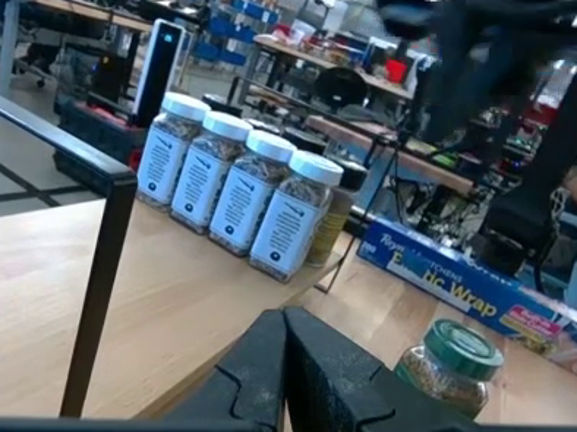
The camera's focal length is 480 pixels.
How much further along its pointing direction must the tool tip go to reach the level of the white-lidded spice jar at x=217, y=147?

About 32.4 cm

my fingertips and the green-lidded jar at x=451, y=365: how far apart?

About 21.2 cm

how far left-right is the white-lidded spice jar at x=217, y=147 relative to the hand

Left: 2.7 cm

